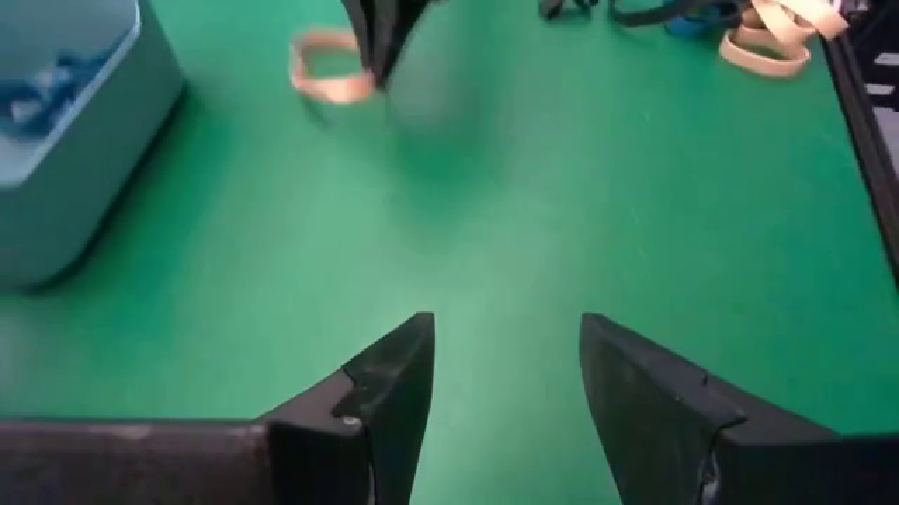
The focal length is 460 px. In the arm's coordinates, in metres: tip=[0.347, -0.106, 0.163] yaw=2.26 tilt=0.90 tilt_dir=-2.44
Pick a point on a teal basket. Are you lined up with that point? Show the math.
Teal basket: at (66, 167)
Going straight down, the gripper lands at: (479, 450)
Error right in the picture: about -0.267 m
Error up in the picture: about 0.165 m
Picture right, in the arm's axes = (cos(yaw), sin(yaw)) = (cos(2.26), sin(2.26)) = (-0.636, 0.772)
Picture up, in the arm's axes = (-sin(yaw), cos(yaw)) = (-0.772, -0.636)
Move = error right * picture right + error up * picture up = -0.267 * (-0.636, 0.772) + 0.165 * (-0.772, -0.636) = (0.042, -0.311) m
New position = tip + move = (0.347, -0.106) + (0.042, -0.311) = (0.389, -0.417) m
Distance to move = sqrt(0.042^2 + (-0.311)^2) = 0.314 m
Lined up (within 0.02 m)? 0.314 >= 0.02, so no
